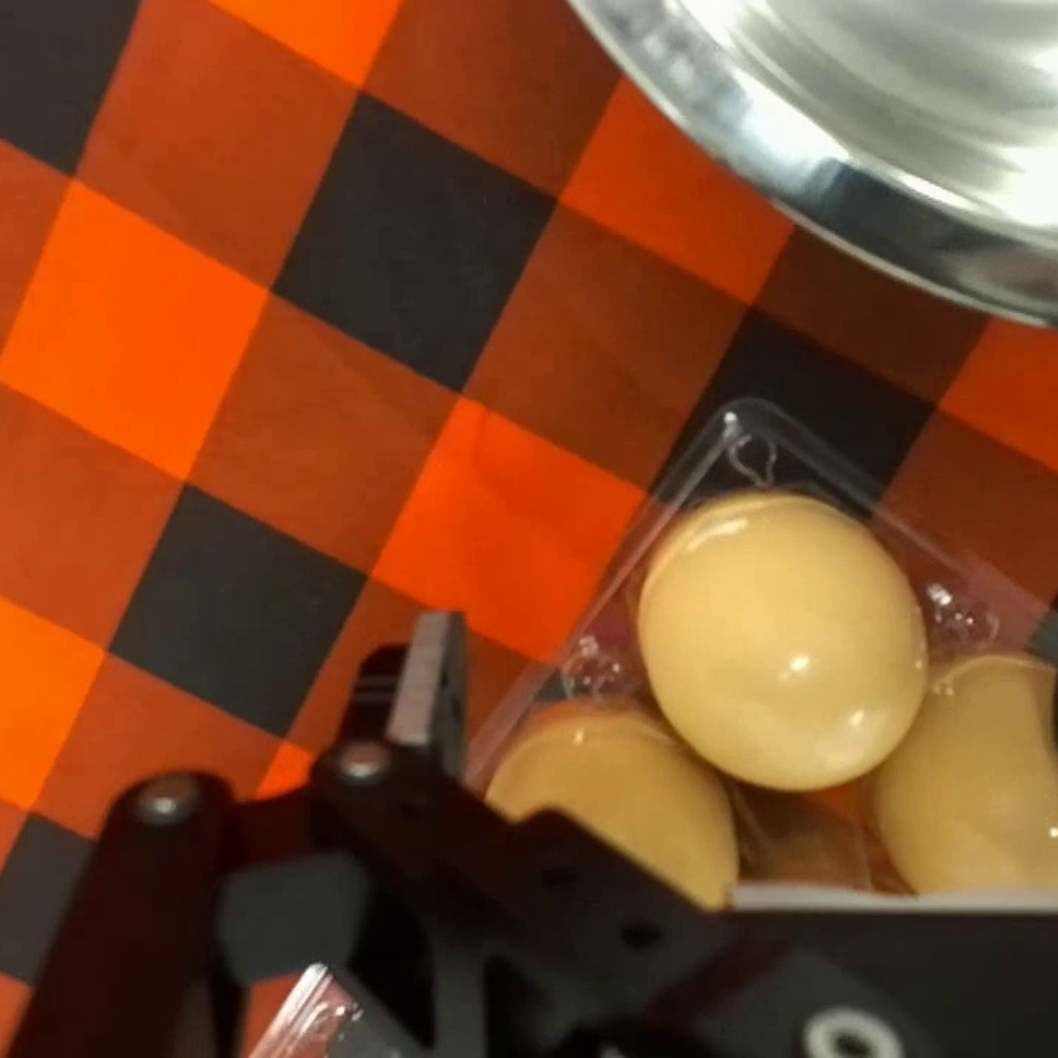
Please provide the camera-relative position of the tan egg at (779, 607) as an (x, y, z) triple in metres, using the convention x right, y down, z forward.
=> 0.033, 0.011, 0.160
